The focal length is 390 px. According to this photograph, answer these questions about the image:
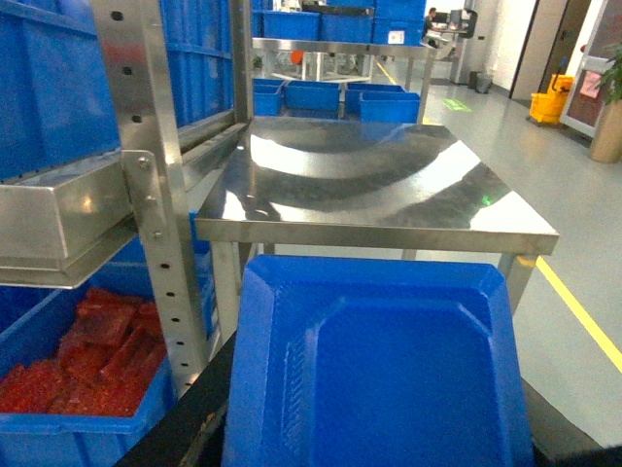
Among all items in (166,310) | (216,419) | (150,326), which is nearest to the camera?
(216,419)

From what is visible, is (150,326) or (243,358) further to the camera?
(150,326)

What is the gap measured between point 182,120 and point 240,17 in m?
0.332

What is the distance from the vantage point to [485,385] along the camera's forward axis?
0.201 ft

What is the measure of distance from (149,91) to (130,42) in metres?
0.047

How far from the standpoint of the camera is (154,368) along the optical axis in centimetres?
82.5

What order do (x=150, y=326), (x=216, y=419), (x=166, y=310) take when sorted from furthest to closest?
(x=150, y=326), (x=166, y=310), (x=216, y=419)

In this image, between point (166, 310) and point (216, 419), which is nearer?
point (216, 419)

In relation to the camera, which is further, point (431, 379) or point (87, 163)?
point (87, 163)

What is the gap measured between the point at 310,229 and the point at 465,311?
1.733 feet

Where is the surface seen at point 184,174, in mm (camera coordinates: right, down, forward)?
(-192, -97, 552)

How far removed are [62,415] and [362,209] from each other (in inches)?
21.98

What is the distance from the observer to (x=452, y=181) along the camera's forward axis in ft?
2.508

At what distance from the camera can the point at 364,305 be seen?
0.064 metres

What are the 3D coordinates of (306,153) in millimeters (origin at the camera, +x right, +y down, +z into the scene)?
(-31, -198, 862)

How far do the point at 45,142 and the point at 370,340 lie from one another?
517 millimetres

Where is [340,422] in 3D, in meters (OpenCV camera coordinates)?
(0.003, 0.028, 0.060)

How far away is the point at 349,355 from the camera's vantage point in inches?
2.45

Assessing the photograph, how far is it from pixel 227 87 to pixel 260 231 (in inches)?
27.61

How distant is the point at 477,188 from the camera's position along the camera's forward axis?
739 millimetres

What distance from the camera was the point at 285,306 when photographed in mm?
63

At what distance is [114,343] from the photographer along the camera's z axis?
85.7cm

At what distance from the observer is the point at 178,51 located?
0.744 meters
